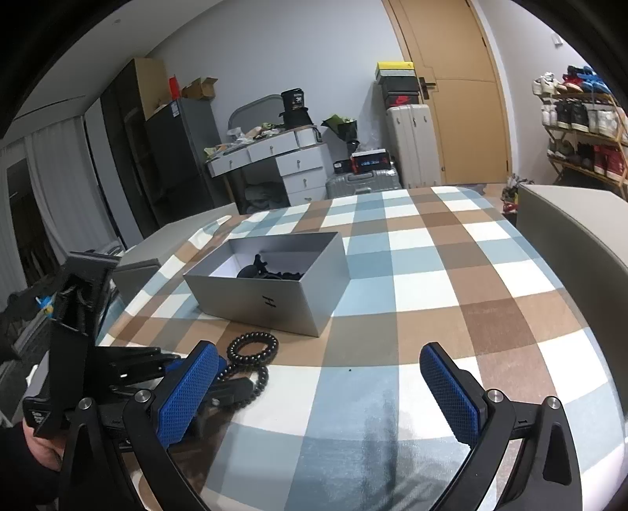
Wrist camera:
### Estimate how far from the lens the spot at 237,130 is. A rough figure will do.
About 165 cm.

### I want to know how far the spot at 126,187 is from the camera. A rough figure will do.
About 202 cm.

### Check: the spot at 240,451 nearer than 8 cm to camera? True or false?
False.

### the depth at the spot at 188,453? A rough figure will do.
About 13 cm.

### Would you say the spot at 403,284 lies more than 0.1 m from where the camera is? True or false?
True.

